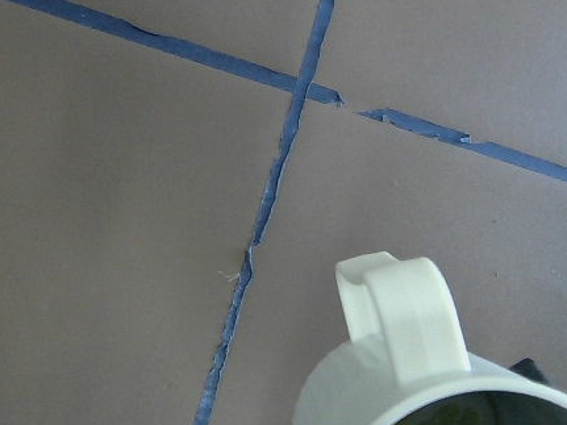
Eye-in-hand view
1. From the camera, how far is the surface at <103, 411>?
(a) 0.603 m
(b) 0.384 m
b
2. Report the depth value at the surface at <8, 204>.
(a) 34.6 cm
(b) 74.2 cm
a
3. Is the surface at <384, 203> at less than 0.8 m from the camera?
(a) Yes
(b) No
a
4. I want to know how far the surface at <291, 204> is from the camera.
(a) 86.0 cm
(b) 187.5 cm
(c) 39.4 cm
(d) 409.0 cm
c
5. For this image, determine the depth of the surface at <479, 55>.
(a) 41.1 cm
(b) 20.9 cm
a
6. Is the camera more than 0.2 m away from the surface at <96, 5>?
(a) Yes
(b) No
a
